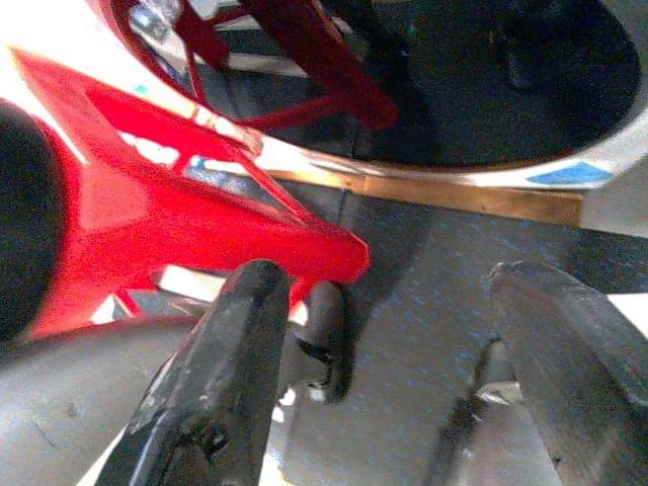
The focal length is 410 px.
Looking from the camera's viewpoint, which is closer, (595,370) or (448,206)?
(595,370)

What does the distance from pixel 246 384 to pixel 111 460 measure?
0.020 metres

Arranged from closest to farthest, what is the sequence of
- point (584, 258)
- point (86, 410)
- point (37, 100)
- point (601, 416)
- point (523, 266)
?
point (601, 416) → point (523, 266) → point (86, 410) → point (37, 100) → point (584, 258)

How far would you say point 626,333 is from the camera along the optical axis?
0.208 ft

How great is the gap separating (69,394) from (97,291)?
0.090 meters

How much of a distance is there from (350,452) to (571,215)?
1.587 ft

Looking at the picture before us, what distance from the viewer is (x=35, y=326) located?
0.835ft

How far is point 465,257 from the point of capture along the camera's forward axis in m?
0.614

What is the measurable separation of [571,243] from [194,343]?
63.6cm

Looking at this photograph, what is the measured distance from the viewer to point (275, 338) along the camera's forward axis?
3.19 inches

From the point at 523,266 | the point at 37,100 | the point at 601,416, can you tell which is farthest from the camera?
the point at 37,100

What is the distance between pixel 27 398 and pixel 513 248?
0.585m

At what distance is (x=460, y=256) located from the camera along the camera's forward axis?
2.020 ft

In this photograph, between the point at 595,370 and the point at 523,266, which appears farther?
the point at 523,266

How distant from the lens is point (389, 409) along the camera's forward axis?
0.616 metres

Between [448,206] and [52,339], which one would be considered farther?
[448,206]

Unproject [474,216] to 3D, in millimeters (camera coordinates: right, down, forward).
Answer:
(223, -25, 626)

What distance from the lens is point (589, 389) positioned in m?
0.063

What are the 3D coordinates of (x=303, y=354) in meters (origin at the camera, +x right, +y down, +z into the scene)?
(-0.028, 0.141, 0.473)

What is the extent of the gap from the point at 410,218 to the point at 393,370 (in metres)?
0.236

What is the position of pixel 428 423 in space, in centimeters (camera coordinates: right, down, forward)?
(14.7, 28.0, 59.6)

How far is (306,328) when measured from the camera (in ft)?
2.069

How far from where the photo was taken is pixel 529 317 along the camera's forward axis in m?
0.081
